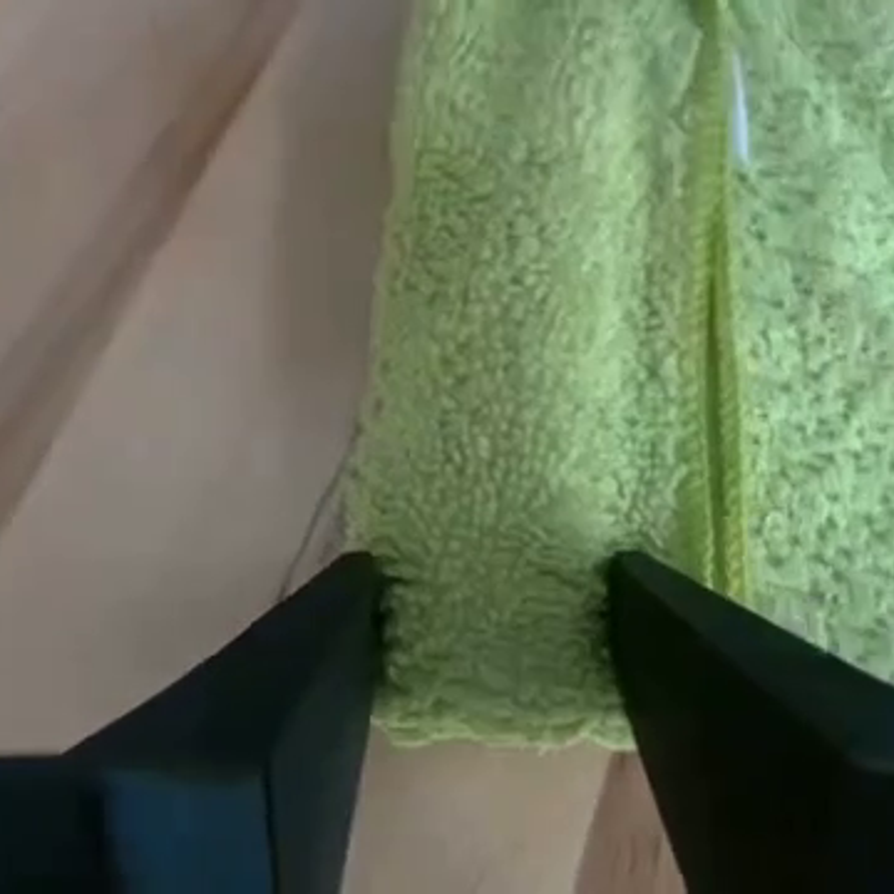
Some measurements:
From the wrist cam's point of view, where is the green towel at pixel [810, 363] relative to the gripper's aim, horizontally and vertically? Give it in mm. No need to be exact. Return JSON. Positive means right and down.
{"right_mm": 48, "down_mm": -26}
Please estimate how far the green towel lies ahead of the gripper tips along its pointing axis. Give it in mm. No need to be exact. Return JSON.
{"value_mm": 20}
